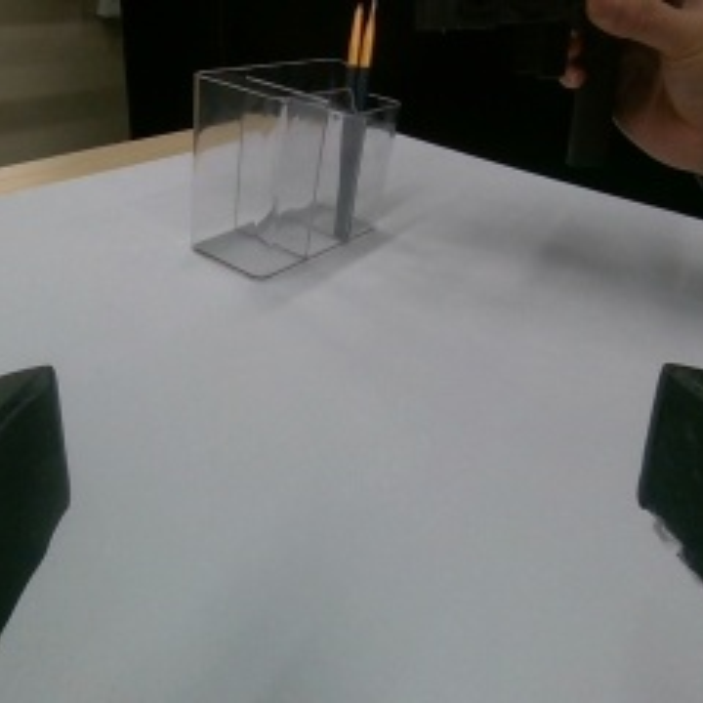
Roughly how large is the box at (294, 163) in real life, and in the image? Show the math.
Physical size ≈ 13.0 cm
Edge pixels: (294, 62), (294, 265)
Size in the image = 265 - 62 = 203 px
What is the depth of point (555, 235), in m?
0.468
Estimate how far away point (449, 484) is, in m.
0.242
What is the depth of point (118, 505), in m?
0.216
